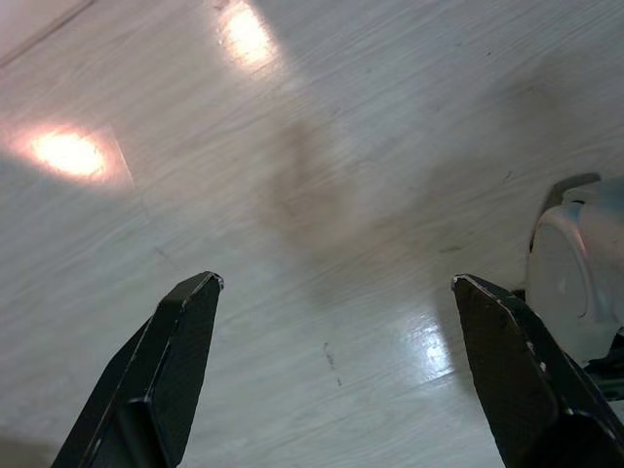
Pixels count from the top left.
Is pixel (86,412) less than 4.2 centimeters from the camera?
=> no
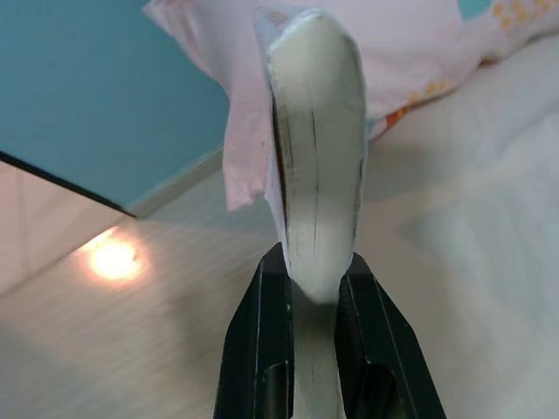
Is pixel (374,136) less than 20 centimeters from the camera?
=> no
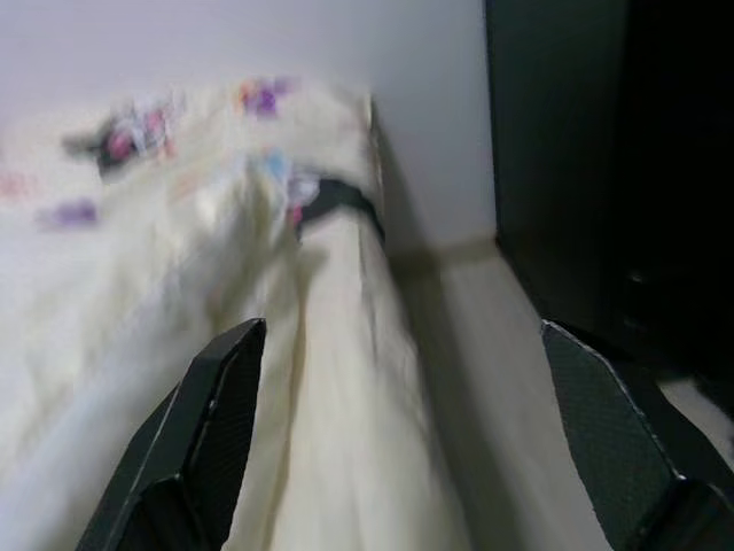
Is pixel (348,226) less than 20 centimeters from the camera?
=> no
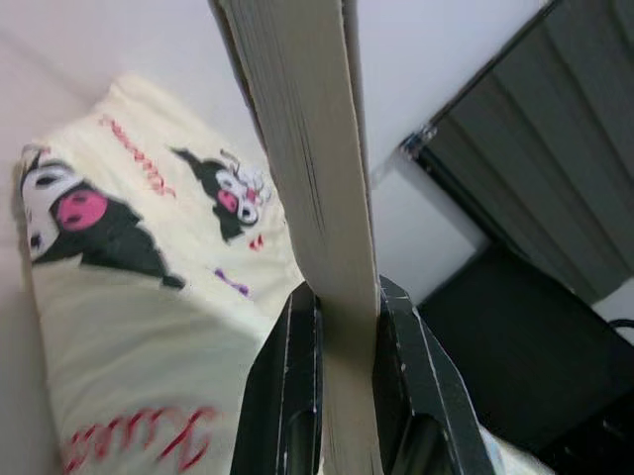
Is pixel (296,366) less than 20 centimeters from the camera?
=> yes
